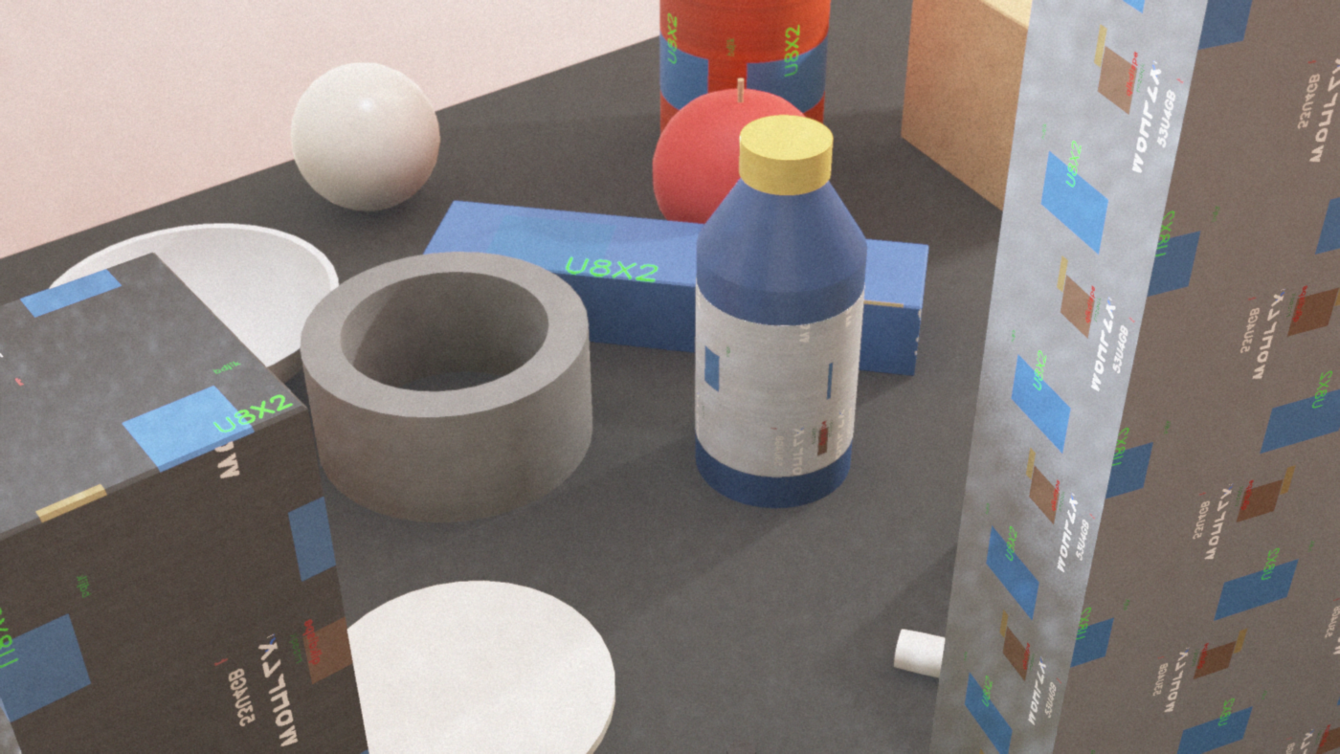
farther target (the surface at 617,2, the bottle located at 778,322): the surface at 617,2
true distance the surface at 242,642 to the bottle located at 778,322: 25.0 centimeters
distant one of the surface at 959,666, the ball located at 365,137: the ball located at 365,137
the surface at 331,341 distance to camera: 58.6 centimeters
